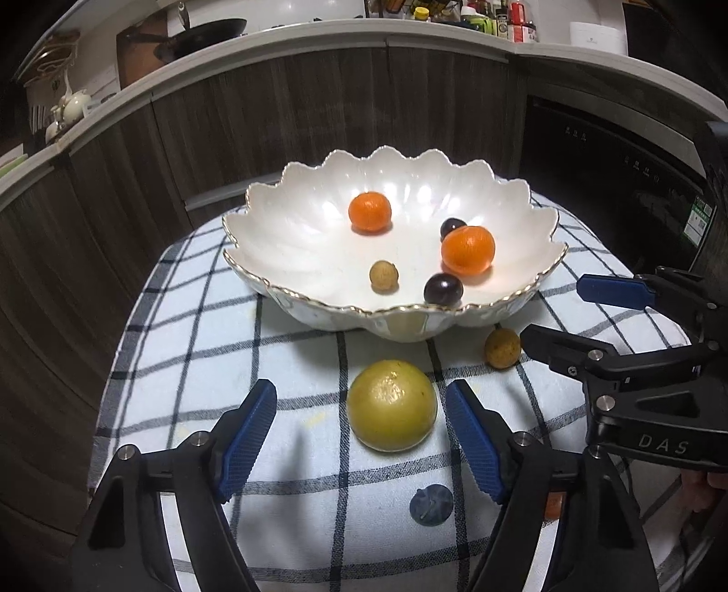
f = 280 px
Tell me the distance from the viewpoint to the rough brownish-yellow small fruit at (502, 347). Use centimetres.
16.1 centimetres
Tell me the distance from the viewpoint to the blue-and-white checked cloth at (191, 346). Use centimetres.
19.9 centimetres
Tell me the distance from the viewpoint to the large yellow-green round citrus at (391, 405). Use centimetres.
12.1 centimetres
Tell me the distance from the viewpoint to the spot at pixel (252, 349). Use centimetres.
19.6 centimetres
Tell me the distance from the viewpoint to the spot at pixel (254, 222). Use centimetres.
23.6 centimetres
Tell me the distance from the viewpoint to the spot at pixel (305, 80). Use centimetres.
47.9 centimetres
